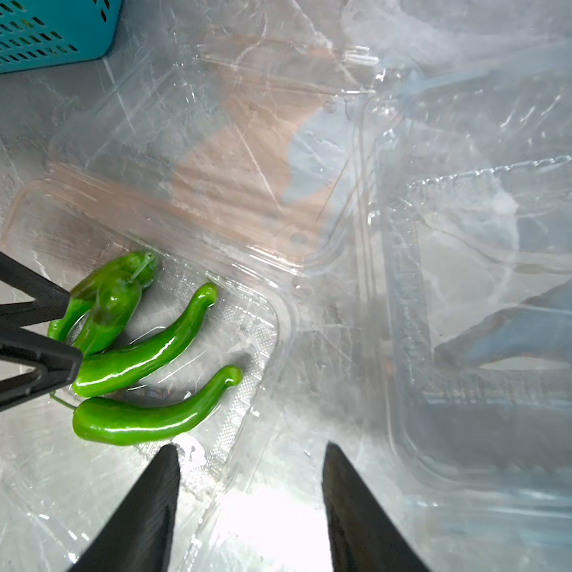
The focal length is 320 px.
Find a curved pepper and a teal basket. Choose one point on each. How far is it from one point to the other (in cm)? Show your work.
Curved pepper: pixel (110, 422), depth ≈ 18.1 cm
Teal basket: pixel (27, 34), depth ≈ 23.3 cm
Gap across the image ≈ 25.5 cm
Depth gap = 23.3 - 18.1 = 5.2 cm
Distance = sqrt(gap across the image^2 + depth gap^2) = sqrt(25.5^2 + 5.2^2) = 26.0 cm
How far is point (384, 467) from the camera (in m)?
0.15
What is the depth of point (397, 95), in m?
0.18
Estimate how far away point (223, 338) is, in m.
0.19
